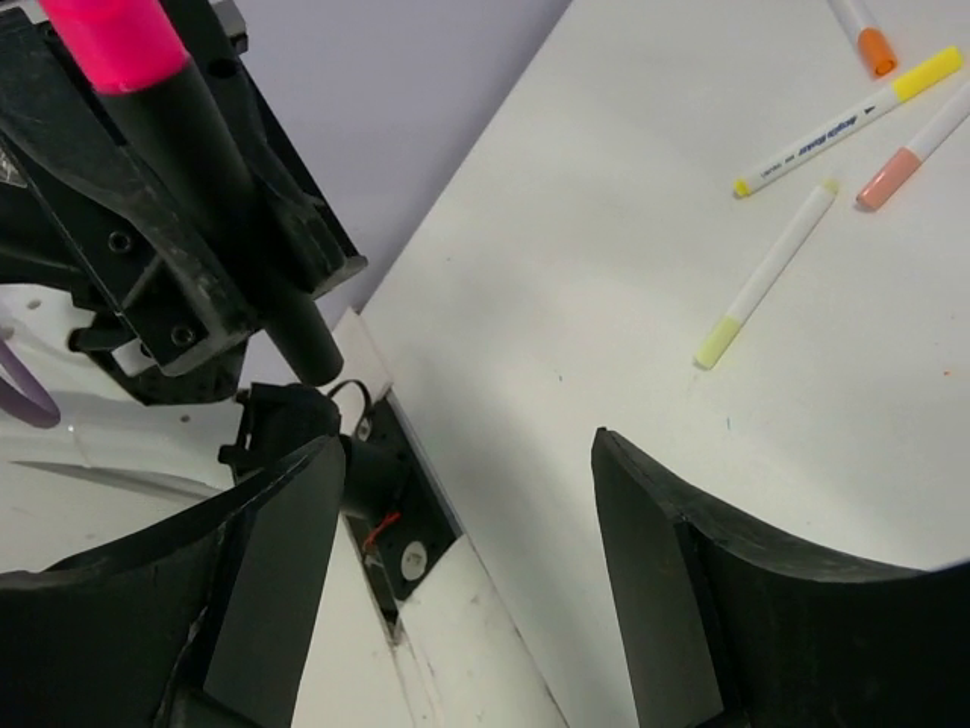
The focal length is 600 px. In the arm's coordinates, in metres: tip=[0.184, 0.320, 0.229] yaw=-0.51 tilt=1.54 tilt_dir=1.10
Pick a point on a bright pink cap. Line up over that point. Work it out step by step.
Bright pink cap: pixel (126, 46)
Going straight down, the gripper lands at: (466, 445)
Gap right in the picture: about 0.025 m (as if seen from straight overhead; perspective puts the point's pixel left of the landing spot)
Gap up in the picture: about 0.021 m
Picture right, in the arm's axes = (cos(yaw), sin(yaw)) = (cos(-0.51), sin(-0.51)) = (0.873, -0.488)
Picture up, in the arm's axes = (-sin(yaw), cos(yaw)) = (0.488, 0.873)
Move = gap right * picture right + gap up * picture up = 0.025 * (0.873, -0.488) + 0.021 * (0.488, 0.873) = (0.032, 0.006) m
Target = tip + move = (0.184, 0.320) + (0.032, 0.006) = (0.216, 0.326) m
Distance to move = sqrt(0.032^2 + 0.006^2) = 0.033 m
Lined up to begin with (within 0.02 m)? 0.033 >= 0.02, so no
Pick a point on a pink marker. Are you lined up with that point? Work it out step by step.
Pink marker: pixel (907, 160)
Going straight down, the gripper lands at: (466, 445)
Gap right in the picture: about 0.123 m
Gap up in the picture: about 0.187 m
Picture right, in the arm's axes = (cos(yaw), sin(yaw)) = (cos(-0.51), sin(-0.51)) = (0.873, -0.488)
Picture up, in the arm's axes = (-sin(yaw), cos(yaw)) = (0.488, 0.873)
Move = gap right * picture right + gap up * picture up = 0.123 * (0.873, -0.488) + 0.187 * (0.488, 0.873) = (0.199, 0.103) m
Target = tip + move = (0.184, 0.320) + (0.199, 0.103) = (0.383, 0.423) m
Distance to move = sqrt(0.199^2 + 0.103^2) = 0.224 m
Lined up (within 0.02 m)? 0.224 >= 0.02, so no
